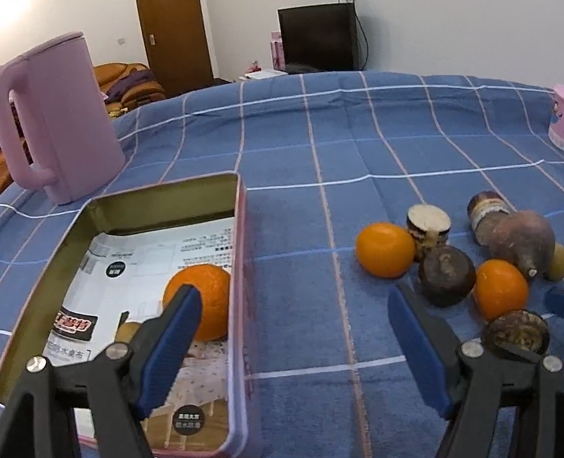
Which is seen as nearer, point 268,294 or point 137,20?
point 268,294

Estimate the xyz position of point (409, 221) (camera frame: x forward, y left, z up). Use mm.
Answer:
(193, -86, 4)

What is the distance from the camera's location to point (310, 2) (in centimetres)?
165.8

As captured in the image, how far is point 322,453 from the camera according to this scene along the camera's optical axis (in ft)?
0.377

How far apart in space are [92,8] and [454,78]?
4342 millimetres

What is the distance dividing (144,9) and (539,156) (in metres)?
4.430

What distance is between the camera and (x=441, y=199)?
0.248m

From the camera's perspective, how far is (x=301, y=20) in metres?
1.588

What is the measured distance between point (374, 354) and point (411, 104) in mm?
349

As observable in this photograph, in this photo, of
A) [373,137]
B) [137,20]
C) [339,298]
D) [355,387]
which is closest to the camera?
[355,387]

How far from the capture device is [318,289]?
19.4 centimetres

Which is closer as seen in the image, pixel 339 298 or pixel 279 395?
pixel 279 395

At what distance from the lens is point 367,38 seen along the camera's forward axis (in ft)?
4.651

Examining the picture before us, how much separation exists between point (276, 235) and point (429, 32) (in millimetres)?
1387

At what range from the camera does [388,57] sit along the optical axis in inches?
53.71

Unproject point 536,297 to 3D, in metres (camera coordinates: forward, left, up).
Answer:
(0.152, -0.174, -0.051)

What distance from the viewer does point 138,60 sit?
3297 mm

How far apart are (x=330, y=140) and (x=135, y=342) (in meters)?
0.330

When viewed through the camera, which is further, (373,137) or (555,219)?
(373,137)

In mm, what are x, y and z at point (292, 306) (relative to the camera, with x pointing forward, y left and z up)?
(187, -7, -49)

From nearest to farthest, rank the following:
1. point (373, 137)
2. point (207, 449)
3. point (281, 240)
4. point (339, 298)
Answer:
point (207, 449)
point (339, 298)
point (281, 240)
point (373, 137)

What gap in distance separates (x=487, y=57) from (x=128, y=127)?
126.8 centimetres

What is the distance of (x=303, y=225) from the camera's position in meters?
0.245
